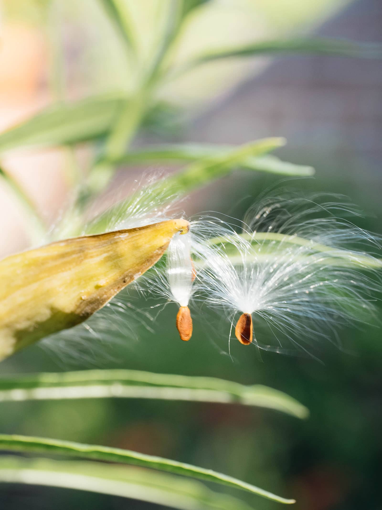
(1) How far from the narrow green leaf at (210, 153) is the green leaf at (186, 180)? A rough figure will do.
Solution: Roughly 2 cm.
(2) What's the camera's distance to the narrow green leaf at (210, 153)? A rough figure will do.
Solution: Roughly 15 cm.
(3) What depth does the camera see the orange-brown seed at (184, 323) at? A rough figure will do.
Solution: Roughly 10 cm.
